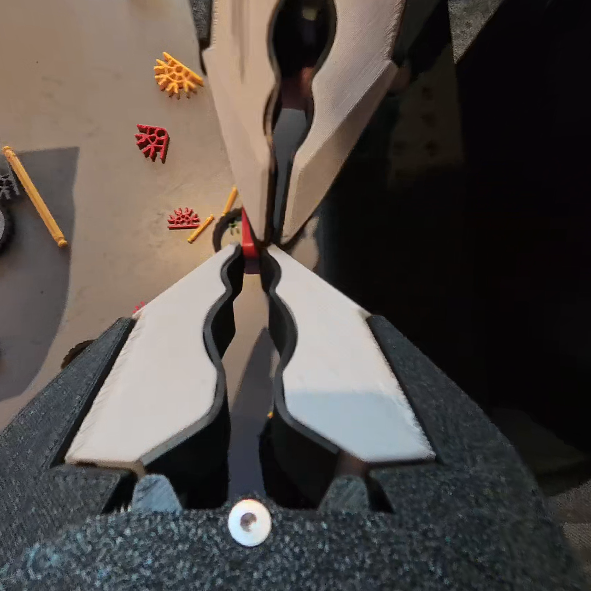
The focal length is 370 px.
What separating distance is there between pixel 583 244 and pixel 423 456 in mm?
191

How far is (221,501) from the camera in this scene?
0.24m

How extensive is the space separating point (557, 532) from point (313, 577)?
0.124 ft

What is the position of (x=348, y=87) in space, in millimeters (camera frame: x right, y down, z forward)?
(15, -63, 114)

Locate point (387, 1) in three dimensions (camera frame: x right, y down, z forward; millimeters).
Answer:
(26, -88, 113)

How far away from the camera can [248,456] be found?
246 millimetres

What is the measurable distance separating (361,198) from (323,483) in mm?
209

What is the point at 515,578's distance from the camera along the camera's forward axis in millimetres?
53

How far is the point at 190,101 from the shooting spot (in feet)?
0.89

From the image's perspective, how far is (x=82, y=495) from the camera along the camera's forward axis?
0.06m

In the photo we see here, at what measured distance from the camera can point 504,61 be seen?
24.0cm

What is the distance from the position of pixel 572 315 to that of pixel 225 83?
8.65 inches

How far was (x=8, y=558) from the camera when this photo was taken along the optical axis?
4.8cm

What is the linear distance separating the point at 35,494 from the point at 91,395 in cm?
1.9

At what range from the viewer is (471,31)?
36.49 inches

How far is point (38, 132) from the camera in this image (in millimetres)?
254

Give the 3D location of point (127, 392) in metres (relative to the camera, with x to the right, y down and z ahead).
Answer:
(-0.035, 0.020, 0.072)

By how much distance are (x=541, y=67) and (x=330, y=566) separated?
0.834ft
